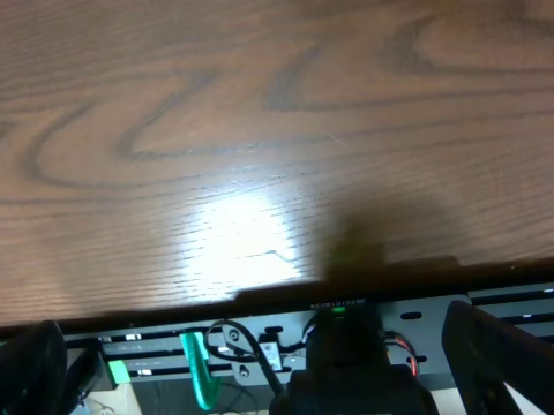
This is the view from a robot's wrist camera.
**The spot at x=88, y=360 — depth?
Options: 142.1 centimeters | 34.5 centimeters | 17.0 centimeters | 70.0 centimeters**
34.5 centimeters

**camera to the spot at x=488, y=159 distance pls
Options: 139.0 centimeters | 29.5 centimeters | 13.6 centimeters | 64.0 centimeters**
29.5 centimeters

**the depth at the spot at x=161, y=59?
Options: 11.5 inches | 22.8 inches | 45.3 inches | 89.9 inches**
11.5 inches

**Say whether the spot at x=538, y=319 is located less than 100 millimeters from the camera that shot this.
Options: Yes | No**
No

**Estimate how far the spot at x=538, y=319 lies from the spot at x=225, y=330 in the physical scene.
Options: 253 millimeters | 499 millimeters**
253 millimeters

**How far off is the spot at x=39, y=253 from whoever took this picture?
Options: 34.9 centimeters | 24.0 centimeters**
34.9 centimeters

